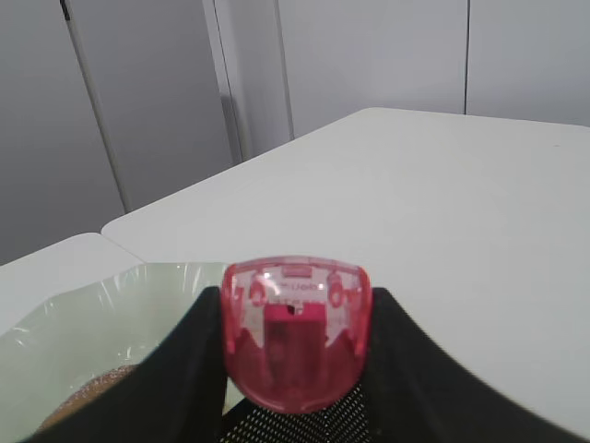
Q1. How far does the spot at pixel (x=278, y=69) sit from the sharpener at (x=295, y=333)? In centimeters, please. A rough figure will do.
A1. 108 cm

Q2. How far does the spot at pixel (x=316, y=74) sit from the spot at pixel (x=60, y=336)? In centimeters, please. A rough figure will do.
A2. 84 cm

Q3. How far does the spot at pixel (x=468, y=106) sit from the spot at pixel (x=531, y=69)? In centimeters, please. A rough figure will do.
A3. 12 cm

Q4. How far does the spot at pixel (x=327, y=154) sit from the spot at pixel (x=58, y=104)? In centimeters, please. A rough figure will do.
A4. 54 cm

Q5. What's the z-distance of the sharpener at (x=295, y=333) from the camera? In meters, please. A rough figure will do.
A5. 0.11 m

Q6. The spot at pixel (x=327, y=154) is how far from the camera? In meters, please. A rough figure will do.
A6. 0.74 m

